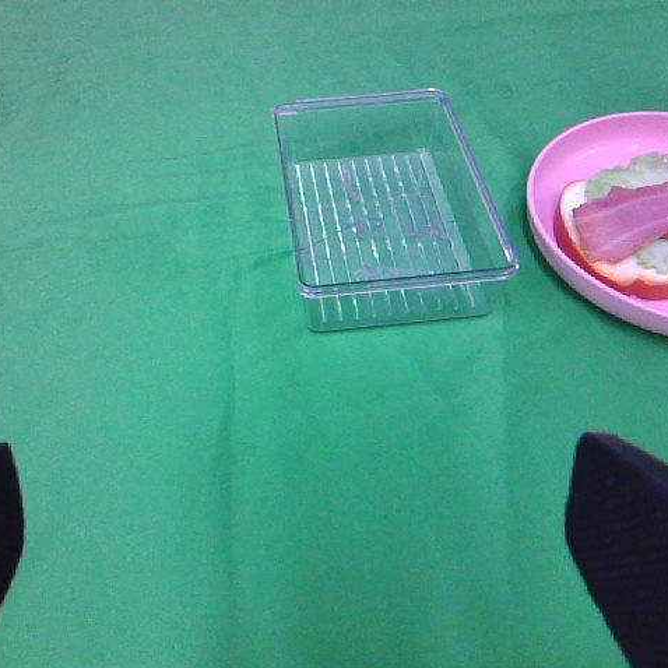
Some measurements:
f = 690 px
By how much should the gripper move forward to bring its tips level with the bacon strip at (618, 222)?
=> approximately 34.3 centimetres
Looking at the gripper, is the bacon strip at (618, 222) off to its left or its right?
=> right
